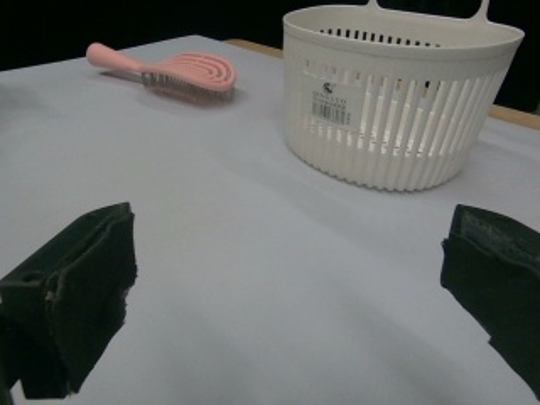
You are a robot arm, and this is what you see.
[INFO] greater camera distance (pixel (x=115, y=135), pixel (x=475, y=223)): pixel (x=115, y=135)
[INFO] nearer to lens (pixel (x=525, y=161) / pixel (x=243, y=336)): pixel (x=243, y=336)
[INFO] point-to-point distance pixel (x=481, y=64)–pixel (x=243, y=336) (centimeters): 20.2
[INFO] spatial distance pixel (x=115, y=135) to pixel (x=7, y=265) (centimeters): 16.7
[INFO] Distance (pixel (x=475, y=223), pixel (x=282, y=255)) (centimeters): 14.2
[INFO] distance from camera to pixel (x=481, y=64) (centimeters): 21.8
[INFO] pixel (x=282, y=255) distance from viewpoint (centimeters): 21.5
